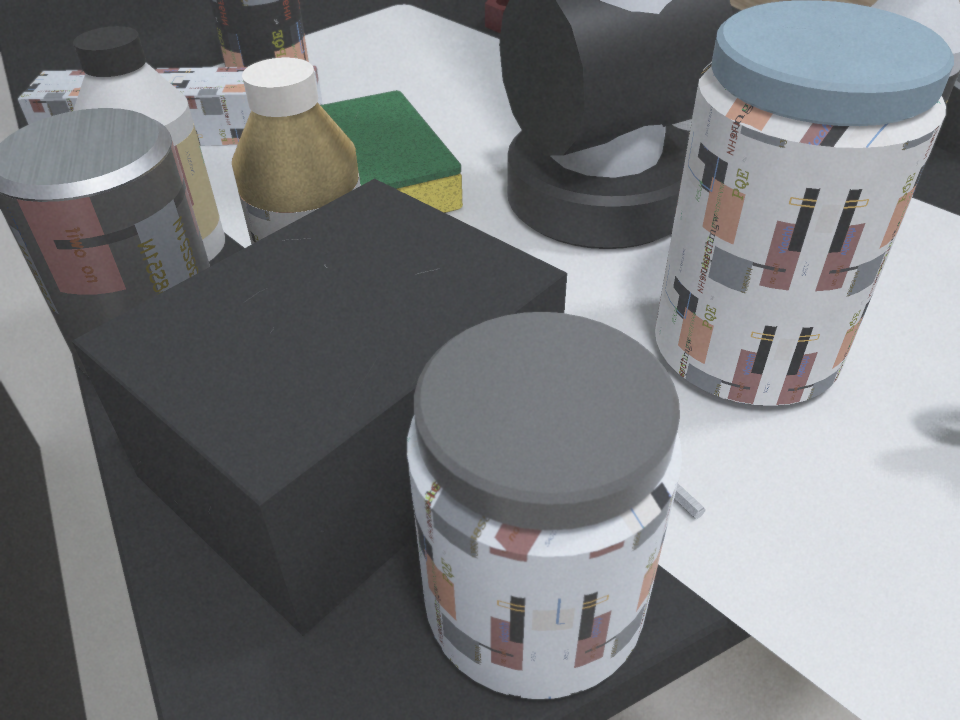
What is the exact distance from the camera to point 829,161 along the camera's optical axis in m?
0.279

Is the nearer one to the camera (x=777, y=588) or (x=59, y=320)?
(x=777, y=588)

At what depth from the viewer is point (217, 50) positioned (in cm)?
68.3

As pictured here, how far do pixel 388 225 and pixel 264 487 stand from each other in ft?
0.465

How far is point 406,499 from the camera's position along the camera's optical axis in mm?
301

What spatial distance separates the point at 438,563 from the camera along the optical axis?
0.238 m

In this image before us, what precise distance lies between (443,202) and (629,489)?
0.314m

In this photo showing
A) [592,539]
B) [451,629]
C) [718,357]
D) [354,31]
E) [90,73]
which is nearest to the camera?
[592,539]

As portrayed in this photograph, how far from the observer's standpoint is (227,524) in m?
0.276

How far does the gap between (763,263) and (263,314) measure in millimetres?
193

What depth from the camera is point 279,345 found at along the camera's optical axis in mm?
286

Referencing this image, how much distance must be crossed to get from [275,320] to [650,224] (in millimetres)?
239

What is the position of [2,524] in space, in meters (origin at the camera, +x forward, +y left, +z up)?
(0.961, 0.572, -0.197)

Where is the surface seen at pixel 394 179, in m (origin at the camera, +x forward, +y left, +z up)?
(0.463, 0.049, 0.104)

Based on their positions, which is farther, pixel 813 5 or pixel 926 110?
pixel 813 5

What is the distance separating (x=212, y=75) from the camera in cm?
55.5

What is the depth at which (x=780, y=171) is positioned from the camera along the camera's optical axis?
0.287m

